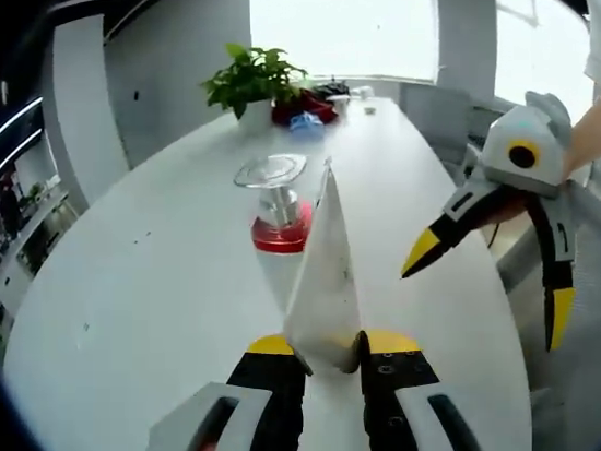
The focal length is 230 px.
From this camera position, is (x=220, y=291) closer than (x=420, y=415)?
No

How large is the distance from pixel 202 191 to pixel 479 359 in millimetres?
567

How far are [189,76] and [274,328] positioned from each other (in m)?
2.712

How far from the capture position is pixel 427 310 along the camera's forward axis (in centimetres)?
20.8

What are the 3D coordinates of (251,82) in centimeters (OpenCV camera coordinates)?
(-17.6, -48.0, 66.1)

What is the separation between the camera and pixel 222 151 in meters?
0.710

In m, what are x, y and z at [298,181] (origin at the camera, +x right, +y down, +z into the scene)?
(-0.004, -0.088, 0.463)

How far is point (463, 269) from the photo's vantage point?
239mm

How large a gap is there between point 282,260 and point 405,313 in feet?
0.512

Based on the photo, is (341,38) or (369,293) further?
(341,38)

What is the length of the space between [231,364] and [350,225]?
0.804 feet

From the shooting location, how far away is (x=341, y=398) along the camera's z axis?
0.156m

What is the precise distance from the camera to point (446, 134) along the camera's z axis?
3.669 feet

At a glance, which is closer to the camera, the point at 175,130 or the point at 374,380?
the point at 374,380

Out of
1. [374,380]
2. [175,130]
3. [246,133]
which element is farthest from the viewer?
[175,130]

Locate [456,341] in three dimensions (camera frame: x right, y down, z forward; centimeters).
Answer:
(15.3, 11.7, 17.2)

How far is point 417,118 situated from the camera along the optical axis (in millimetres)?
1126

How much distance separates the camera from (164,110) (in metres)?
2.177

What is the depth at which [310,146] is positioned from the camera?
0.620 metres

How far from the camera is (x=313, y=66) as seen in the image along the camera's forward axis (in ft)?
5.900

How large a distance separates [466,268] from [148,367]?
411 mm

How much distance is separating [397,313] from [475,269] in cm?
13.4

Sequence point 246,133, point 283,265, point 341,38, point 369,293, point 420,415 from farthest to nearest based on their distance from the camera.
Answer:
point 341,38
point 246,133
point 369,293
point 283,265
point 420,415
